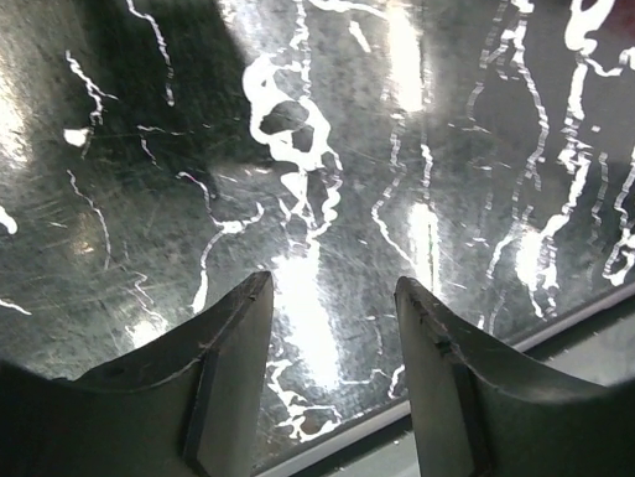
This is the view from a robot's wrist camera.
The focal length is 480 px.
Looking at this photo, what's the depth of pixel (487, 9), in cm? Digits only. 16
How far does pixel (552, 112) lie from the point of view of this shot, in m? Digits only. 0.20
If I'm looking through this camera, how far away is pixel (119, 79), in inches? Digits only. 5
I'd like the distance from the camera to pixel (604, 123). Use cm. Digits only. 22
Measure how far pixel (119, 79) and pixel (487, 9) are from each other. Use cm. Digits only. 12
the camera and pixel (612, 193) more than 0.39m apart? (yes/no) No.
